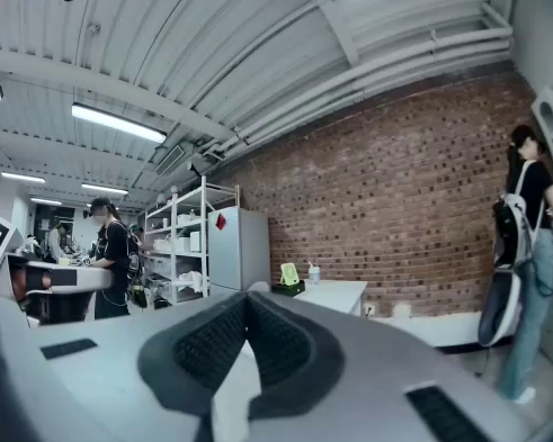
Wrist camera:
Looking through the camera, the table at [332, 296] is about 1.15 m away.
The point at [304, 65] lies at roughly 1.42 m from the camera.
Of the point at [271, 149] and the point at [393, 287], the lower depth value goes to the point at [393, 287].
